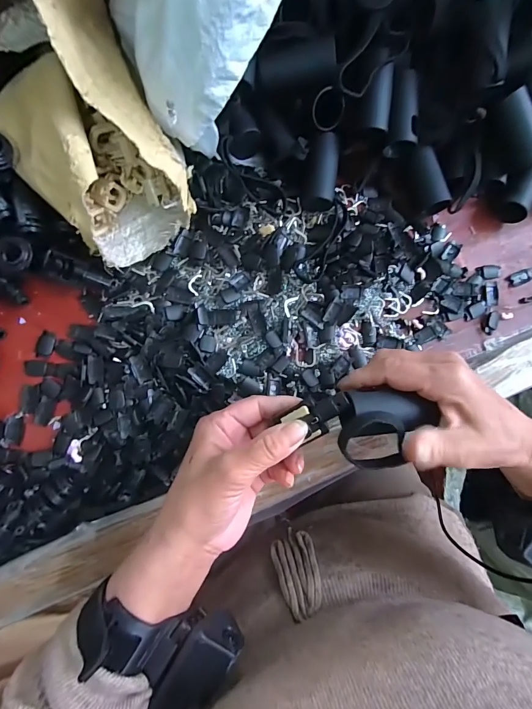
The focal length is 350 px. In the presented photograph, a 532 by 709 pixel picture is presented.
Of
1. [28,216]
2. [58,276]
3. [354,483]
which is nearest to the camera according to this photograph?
[28,216]

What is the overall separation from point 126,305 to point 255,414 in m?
0.164

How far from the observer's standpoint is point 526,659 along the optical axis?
18.2 cm

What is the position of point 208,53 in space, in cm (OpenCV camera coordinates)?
(-3.5, -18.6, 21.8)

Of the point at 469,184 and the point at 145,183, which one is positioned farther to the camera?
the point at 469,184

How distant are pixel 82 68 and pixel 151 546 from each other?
30.4 cm

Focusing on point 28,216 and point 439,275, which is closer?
point 28,216

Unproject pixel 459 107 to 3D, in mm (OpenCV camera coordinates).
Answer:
(168, -214, 306)

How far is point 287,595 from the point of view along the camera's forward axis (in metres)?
0.302

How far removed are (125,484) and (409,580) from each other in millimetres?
260

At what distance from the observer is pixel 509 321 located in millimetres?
347

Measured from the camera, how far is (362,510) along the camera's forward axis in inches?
15.55

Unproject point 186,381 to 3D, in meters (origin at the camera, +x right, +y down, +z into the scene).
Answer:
(-0.067, 0.023, 0.297)

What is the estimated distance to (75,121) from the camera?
0.247 m

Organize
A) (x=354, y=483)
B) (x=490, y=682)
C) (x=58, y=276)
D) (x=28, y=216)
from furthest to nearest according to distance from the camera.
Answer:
(x=354, y=483) > (x=58, y=276) > (x=28, y=216) > (x=490, y=682)

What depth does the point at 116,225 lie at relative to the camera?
30.9 cm

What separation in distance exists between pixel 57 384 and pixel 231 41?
28.8 cm

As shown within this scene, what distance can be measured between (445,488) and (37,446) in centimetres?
55.1

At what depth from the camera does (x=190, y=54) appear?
220 millimetres

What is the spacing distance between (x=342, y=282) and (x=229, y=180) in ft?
0.464

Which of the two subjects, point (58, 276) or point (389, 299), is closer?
point (58, 276)

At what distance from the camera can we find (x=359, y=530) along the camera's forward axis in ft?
1.162

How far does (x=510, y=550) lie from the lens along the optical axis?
0.237m
